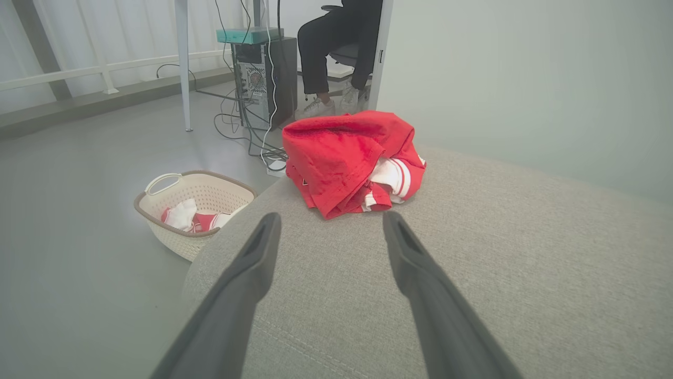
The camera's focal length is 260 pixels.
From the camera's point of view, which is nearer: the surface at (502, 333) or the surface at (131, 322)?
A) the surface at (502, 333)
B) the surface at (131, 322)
A

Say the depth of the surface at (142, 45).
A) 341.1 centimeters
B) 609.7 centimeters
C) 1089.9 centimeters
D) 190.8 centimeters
D

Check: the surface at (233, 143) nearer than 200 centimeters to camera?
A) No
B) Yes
B

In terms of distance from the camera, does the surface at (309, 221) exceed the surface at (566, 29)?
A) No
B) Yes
A

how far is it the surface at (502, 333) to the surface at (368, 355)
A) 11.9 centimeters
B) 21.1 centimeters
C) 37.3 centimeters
A

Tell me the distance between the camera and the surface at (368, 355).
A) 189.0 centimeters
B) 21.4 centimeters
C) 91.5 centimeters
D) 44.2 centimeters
B

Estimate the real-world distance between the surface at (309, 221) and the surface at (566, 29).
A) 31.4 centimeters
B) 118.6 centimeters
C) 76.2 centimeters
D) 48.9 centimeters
C

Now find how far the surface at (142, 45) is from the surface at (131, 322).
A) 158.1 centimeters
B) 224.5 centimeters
B

